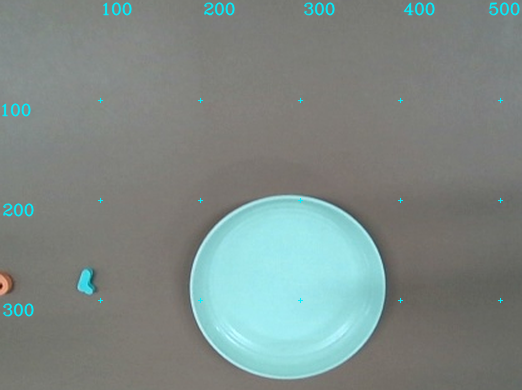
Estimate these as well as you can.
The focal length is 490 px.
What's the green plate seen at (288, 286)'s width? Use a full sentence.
The estimated width of the green plate seen at (288, 286) is 19.9 centimetres.
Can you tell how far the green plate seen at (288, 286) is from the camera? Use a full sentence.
In this image, the depth of the green plate seen at (288, 286) is roughly 51.5 centimetres.
